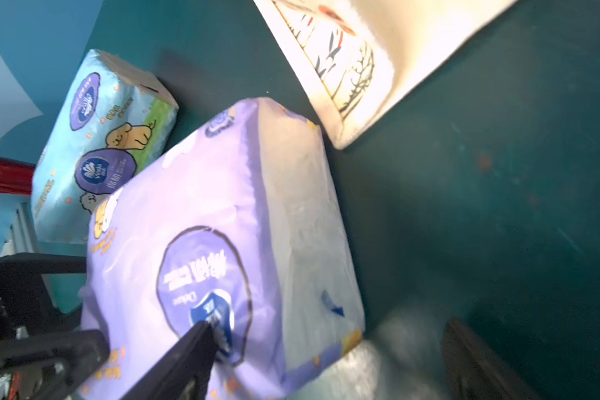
The blue-and-white pack at 115,121 is positioned to the gripper's left.
The separation between the fingertips and the purple pack at 217,240 measures 4.9 centimeters.
Depth-wise, along the approach, the blue-and-white pack at 115,121 lies in front of the fingers by 14.2 centimeters.
In the wrist camera image, the vertical offset of the blue-and-white pack at 115,121 from the gripper's pointing line is 3.6 centimeters up.
